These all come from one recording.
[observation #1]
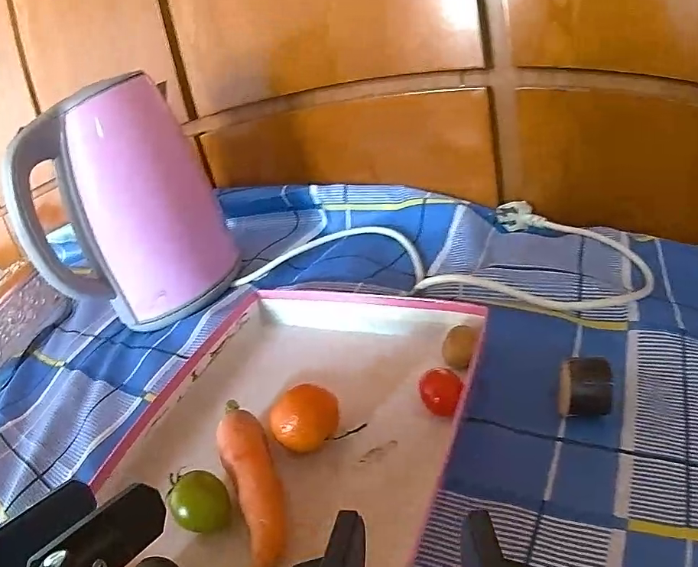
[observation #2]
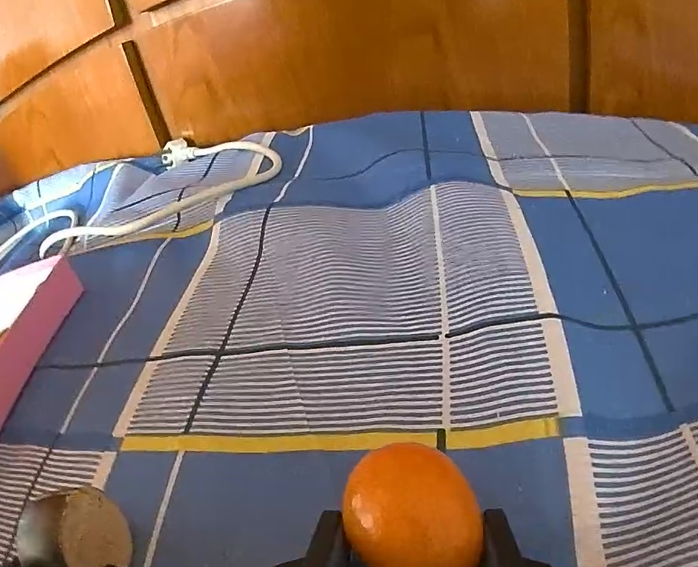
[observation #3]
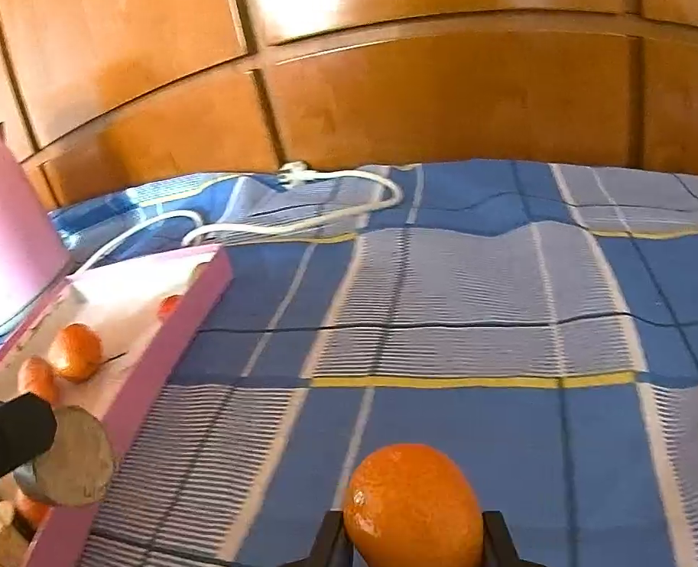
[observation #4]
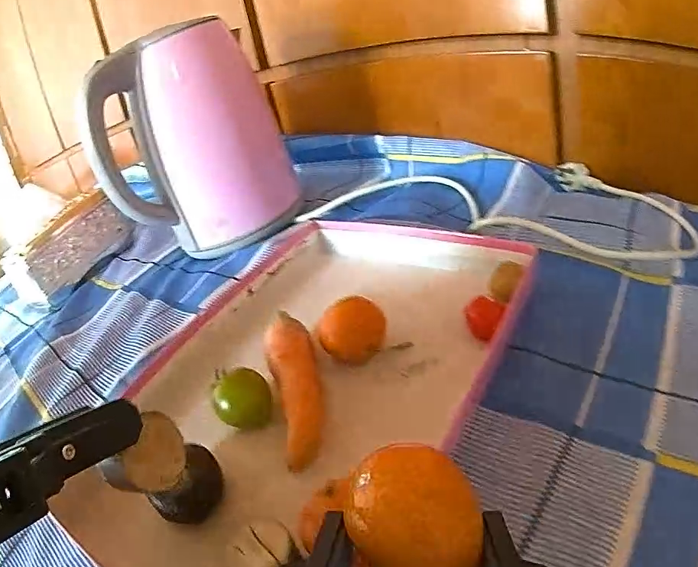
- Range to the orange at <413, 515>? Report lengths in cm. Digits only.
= 9.0
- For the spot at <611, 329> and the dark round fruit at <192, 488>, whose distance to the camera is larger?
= spot at <611, 329>
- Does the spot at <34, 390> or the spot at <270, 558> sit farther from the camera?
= spot at <34, 390>
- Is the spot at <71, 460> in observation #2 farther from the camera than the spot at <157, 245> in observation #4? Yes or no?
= No.
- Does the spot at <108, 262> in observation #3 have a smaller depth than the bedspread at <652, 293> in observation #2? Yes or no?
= No.
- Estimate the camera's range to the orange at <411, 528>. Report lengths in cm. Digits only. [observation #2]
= 8.9
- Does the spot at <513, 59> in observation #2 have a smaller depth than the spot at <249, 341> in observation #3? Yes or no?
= No.
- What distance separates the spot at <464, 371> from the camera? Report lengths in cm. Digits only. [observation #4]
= 25.4
